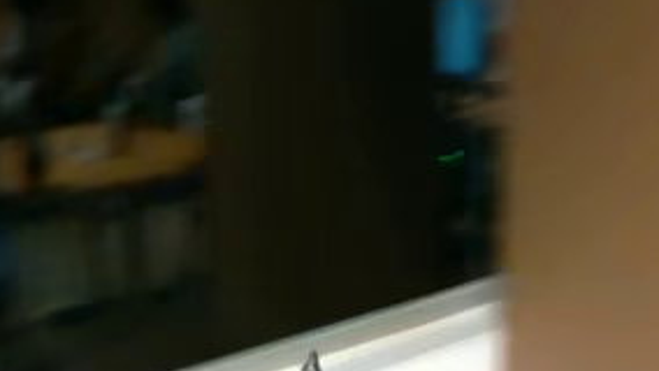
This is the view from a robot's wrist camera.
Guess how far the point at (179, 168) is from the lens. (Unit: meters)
Roughly 0.641 meters from the viewpoint.
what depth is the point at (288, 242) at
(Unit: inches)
I'd say 27.5 inches.
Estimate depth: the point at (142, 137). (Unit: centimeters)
That's 62.2 centimeters.
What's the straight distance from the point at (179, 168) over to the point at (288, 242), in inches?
My estimate is 5.0 inches.
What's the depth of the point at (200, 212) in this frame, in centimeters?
About 65.5 centimeters.
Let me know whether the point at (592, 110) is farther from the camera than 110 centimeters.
No.
